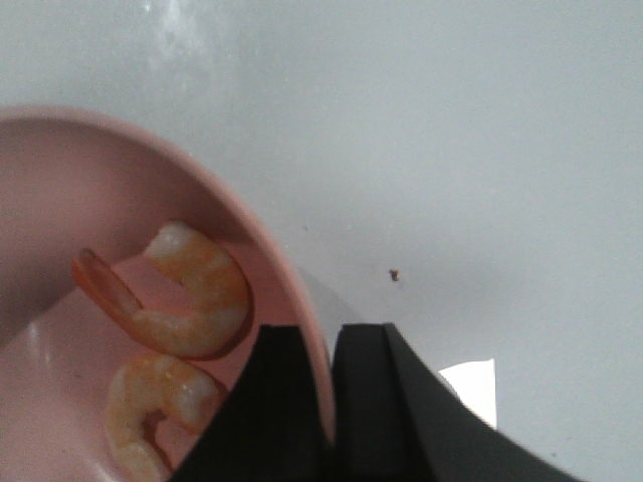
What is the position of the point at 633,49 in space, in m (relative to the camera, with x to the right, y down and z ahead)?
(0.106, -0.061, 0.168)

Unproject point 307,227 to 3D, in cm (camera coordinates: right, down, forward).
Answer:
(-0.4, -0.1, 17.2)

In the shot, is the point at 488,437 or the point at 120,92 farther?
the point at 120,92

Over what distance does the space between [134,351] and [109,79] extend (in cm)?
9.5

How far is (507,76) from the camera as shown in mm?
170

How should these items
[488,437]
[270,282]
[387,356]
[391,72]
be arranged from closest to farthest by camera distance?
1. [488,437]
2. [387,356]
3. [270,282]
4. [391,72]

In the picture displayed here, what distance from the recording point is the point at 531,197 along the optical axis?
16.9cm

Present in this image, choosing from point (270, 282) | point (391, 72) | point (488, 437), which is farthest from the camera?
point (391, 72)

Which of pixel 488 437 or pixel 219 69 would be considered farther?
pixel 219 69

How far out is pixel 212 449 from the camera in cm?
7.0

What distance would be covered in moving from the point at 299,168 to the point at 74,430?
0.110m

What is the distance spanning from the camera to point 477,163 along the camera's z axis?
0.170 m

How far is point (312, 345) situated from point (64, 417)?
0.341 ft

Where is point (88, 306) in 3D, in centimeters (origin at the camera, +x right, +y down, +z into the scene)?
(-7.1, 2.4, 15.4)

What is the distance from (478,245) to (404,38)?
0.076 m

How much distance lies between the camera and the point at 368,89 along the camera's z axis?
0.172m

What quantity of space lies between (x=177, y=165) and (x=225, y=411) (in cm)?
11.0

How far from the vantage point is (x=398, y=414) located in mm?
81

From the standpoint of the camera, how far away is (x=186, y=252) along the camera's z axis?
13.8cm

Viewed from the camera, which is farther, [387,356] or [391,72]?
[391,72]

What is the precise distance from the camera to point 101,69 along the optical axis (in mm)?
176

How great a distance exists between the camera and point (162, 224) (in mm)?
139
